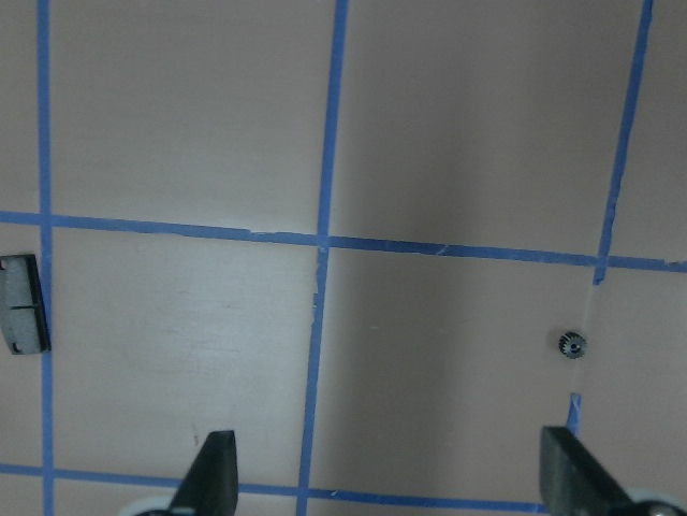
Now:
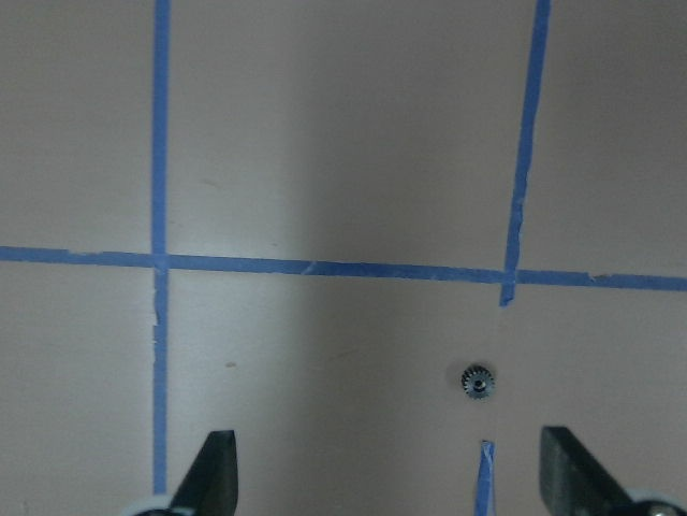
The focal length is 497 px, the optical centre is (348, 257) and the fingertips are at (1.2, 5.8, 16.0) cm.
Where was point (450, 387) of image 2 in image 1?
[549, 348]
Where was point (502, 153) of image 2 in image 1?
[603, 162]
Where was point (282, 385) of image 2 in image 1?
[415, 345]
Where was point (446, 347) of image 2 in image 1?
[548, 317]
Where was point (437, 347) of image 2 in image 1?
[541, 316]
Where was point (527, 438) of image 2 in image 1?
[609, 393]
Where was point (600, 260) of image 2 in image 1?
[675, 250]
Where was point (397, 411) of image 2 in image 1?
[506, 366]
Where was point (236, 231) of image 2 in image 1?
[386, 219]
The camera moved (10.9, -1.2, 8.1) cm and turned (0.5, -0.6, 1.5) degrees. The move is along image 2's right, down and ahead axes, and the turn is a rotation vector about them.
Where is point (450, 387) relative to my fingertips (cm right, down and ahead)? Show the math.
In image 1: (549, 348)
Lens distortion: small
With the camera's turn undone = (549, 348) rotated by (-0.5, 0.6, -1.5) degrees = (558, 347)
Shift in x = 558 - 450 = 108 px
Pixels from centre = 558 - 348 = 210 px
Depth = (focal length · move right - pixels from centre · move ahead) / shift = (497 · 10.9 - 210 · 8.1) / 108 = (5417.3 - 1701) / 108 = 3716.3 / 108 = 34.4 cm
Right of the camera = (x - centre x) · depth / focal length = (450 - 348) · 34.4 / 497 = 7.1 cm
Down from the camera = (y - centre y) · depth / focal length = (387 - 257) · 34.4 / 497 = 9.0 cm
From the fingertips = (right, down, depth) - fingertips = (7.1, 9.0, 34.4) - (1.2, 5.8, 16.0) = (5.9, 3.2, 18.4) cm
Between the fingers? no
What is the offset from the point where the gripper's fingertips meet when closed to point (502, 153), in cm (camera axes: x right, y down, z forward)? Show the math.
In image 1: (603, 162)
Lens distortion: small
With the camera's turn undone = (603, 162) rotated by (-0.5, 0.6, -1.5) degrees = (607, 159)
Shift in x = 607 - 502 = 105 px
Pixels from centre = 607 - 348 = 259 px
Depth = (focal length · move right - pixels from centre · move ahead) / shift = (497 · 10.9 - 259 · 8.1) / 105 = (5417.3 - 2097.9) / 105 = 3319.4 / 105 = 31.6 cm
Right of the camera = (x - centre x) · depth / focal length = (502 - 348) · 31.6 / 497 = 9.8 cm
Down from the camera = (y - centre y) · depth / focal length = (153 - 257) · 31.6 / 497 = -6.6 cm
From the fingertips = (right, down, depth) - fingertips = (9.8, -6.6, 31.6) - (1.2, 5.8, 16.0) = (8.6, -12.4, 15.6) cm
Between the fingers? no
